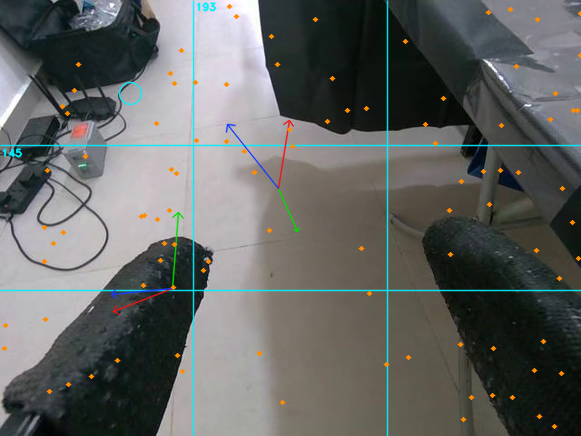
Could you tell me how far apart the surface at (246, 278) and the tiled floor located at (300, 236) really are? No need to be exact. about 18 centimeters
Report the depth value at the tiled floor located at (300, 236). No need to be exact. about 98 centimeters
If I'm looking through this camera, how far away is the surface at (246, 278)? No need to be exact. about 92 centimeters
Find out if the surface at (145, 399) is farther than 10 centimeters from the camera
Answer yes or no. no
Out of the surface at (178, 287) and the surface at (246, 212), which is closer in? the surface at (178, 287)
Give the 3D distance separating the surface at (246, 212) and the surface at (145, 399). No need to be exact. about 99 centimeters
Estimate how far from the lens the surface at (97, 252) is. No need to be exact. about 100 centimeters
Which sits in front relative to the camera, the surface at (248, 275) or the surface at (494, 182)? the surface at (494, 182)
